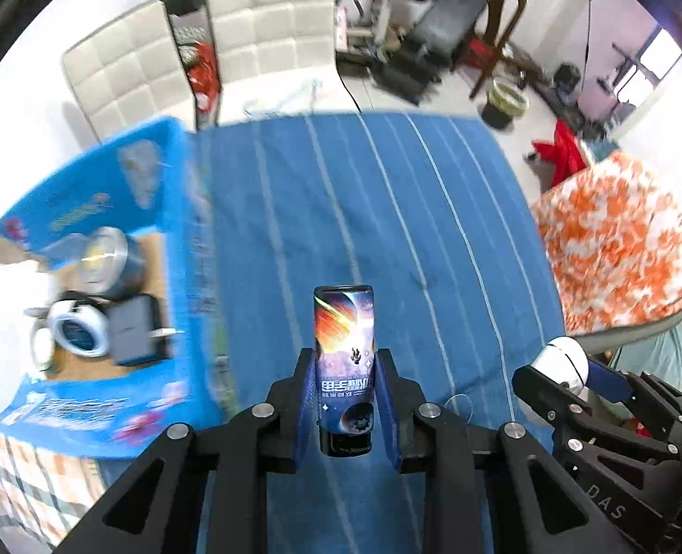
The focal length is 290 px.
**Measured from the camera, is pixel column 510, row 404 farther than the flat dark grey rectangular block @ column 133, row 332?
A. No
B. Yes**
B

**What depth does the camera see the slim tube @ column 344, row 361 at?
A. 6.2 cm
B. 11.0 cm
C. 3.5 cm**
B

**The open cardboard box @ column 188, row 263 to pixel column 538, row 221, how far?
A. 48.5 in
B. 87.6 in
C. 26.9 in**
C

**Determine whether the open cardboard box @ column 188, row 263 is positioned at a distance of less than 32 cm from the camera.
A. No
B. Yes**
B

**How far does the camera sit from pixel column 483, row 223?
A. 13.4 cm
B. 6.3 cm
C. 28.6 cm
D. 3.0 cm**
C

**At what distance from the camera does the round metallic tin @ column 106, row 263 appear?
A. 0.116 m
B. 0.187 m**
B

